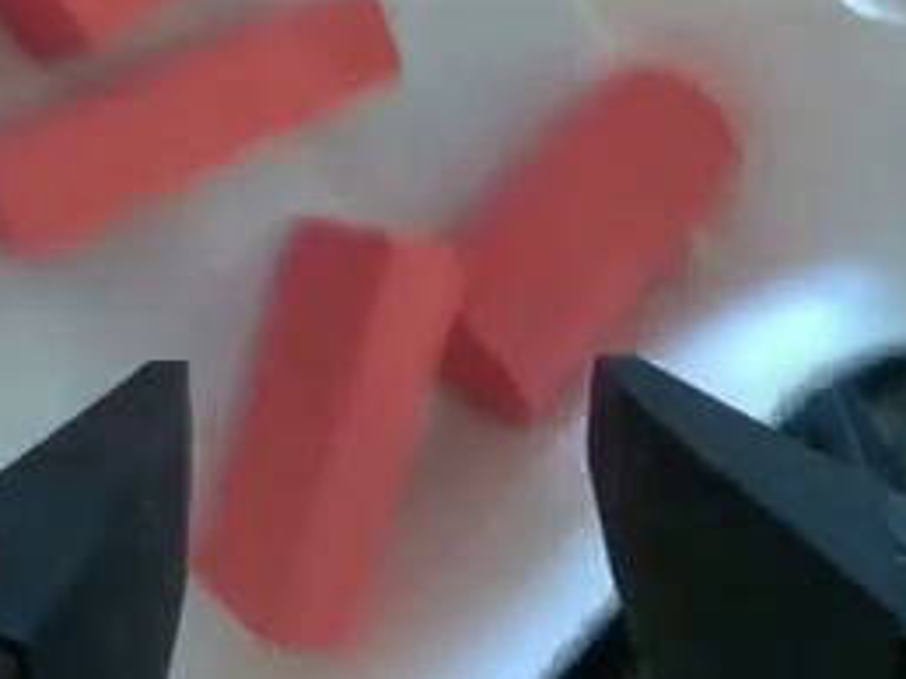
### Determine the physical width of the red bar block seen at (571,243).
3.1 cm

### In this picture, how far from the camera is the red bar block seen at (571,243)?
18.9 cm

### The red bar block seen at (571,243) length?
6.6 cm

